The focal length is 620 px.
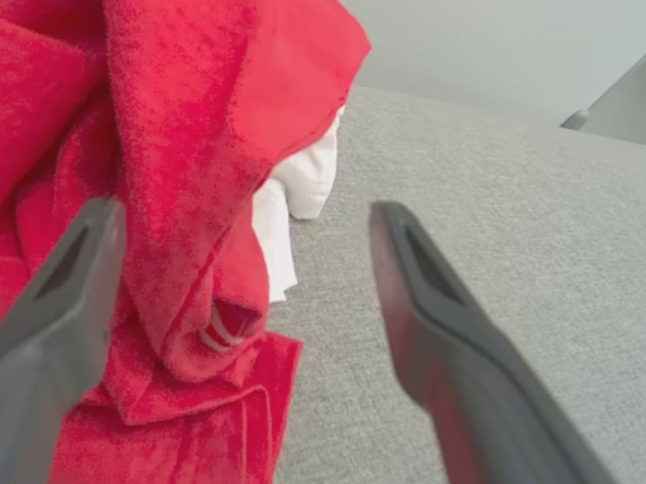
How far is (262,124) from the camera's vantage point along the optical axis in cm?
12.3

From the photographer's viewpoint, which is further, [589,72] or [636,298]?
[589,72]

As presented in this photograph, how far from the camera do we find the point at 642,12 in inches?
37.76

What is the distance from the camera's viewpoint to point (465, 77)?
2.922ft

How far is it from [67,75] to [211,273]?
0.179 feet

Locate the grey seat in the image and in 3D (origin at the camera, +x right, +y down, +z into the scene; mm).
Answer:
(615, 319), at (143, 37, 339)

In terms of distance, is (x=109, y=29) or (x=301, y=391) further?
(x=301, y=391)

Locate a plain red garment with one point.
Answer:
(20, 144)

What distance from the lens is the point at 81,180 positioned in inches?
5.23

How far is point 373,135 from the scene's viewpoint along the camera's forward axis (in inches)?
13.33

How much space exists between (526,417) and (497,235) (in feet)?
0.88

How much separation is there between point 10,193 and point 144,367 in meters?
0.05

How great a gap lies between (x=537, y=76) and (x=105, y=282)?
0.98 meters

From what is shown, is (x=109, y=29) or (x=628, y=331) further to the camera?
(x=628, y=331)

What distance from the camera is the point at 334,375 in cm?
21.2

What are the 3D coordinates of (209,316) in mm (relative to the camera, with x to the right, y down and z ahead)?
(-25, 16, 136)

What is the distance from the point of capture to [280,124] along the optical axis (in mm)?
127

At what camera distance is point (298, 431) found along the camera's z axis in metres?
0.19

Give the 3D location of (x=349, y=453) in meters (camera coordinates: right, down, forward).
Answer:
(0.007, 0.062, 0.195)
